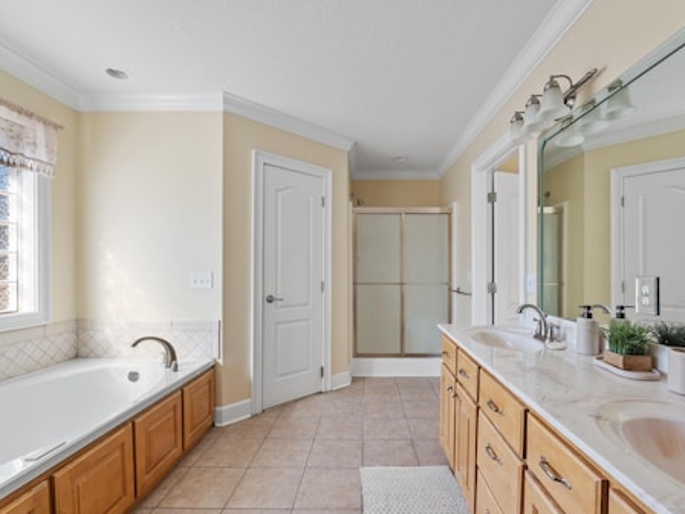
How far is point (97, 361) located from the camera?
2547 mm

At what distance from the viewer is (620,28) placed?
4.30ft

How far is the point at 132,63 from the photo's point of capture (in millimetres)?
2285

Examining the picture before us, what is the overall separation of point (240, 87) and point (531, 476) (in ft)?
8.80

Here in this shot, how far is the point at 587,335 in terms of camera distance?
1382mm

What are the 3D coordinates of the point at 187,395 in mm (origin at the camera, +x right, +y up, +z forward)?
(-973, -890, 2287)

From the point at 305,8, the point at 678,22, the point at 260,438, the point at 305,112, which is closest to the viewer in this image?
the point at 678,22

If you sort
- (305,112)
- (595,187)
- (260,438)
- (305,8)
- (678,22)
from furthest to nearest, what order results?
(305,112) > (260,438) > (305,8) > (595,187) > (678,22)

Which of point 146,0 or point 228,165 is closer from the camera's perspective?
point 146,0

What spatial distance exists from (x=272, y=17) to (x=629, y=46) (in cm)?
153

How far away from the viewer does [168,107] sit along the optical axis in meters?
2.71

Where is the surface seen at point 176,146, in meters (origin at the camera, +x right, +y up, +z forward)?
(-1.19, 0.80, 2.72)

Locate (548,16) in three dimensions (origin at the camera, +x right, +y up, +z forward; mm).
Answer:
(982, 1133, 1656)

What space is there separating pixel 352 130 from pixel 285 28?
4.61ft

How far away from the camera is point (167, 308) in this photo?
2.68 m

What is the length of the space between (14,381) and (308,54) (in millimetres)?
2522

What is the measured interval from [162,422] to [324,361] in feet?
4.91

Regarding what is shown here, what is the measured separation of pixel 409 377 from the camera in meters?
3.70

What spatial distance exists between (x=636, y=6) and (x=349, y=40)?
1.26 metres

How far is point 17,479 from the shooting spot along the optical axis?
3.94 feet

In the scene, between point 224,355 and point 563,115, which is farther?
point 224,355

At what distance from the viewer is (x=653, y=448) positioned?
0.76 meters

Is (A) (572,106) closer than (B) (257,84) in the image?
Yes
